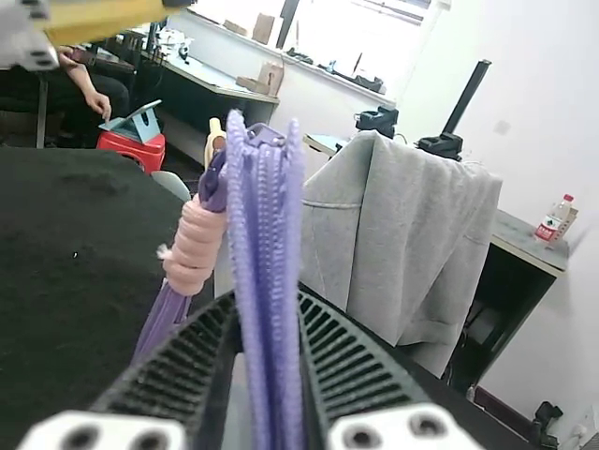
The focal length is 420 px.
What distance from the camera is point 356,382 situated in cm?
8.8

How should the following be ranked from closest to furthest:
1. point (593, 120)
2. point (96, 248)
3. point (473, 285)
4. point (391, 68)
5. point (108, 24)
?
point (108, 24) < point (96, 248) < point (473, 285) < point (593, 120) < point (391, 68)

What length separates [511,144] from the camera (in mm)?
1609

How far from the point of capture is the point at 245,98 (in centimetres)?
224.1

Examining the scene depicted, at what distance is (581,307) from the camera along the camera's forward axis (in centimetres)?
133.3

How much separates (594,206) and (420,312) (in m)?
1.034

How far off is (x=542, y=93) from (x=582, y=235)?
540 millimetres

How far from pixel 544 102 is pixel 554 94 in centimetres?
4.1

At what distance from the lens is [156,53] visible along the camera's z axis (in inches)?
88.72

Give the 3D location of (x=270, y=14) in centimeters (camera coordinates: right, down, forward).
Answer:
(-13.4, -118.7, 245.0)

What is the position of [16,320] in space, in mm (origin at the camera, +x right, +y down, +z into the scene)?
(-259, 93, 395)

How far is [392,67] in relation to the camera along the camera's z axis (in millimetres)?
2081

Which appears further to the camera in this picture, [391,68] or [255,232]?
[391,68]

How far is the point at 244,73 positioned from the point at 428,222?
6.992 feet

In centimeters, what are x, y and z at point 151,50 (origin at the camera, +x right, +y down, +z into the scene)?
(-74.3, -88.3, 220.6)

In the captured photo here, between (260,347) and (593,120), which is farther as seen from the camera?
(593,120)

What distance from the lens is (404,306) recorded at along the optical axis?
0.700 m

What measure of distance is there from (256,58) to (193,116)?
515 mm

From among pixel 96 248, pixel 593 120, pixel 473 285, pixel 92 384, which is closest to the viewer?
pixel 92 384

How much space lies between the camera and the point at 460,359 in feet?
5.326

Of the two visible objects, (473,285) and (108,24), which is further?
(473,285)

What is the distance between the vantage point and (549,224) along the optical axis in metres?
1.449

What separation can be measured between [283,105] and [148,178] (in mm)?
1745
